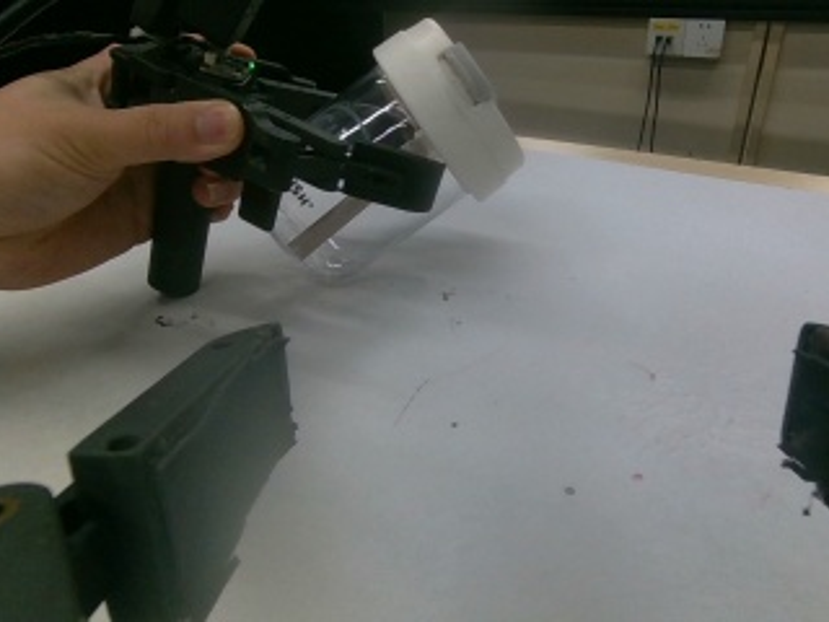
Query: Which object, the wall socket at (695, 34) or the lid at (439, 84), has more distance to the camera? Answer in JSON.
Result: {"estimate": "wall socket"}
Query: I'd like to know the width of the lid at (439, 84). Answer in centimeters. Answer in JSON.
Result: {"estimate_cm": 3.5}
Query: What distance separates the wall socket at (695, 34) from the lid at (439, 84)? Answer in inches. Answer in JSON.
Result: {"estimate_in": 52.0}
